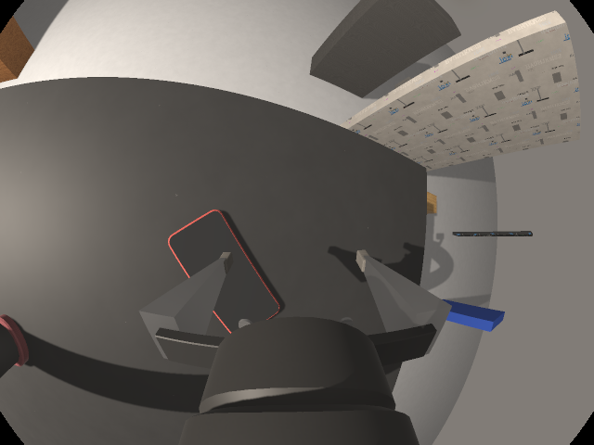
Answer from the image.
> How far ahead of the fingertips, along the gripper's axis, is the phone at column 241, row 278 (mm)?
80 millimeters in the pointing direction.
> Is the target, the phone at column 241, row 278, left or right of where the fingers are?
I'd say left.
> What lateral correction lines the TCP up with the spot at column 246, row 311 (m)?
Approximately 0.062 meters left.
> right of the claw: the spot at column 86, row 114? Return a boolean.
False
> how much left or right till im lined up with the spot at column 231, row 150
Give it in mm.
My estimate is 82 millimeters left.
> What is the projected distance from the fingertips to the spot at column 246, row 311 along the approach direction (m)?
0.066 meters or so.
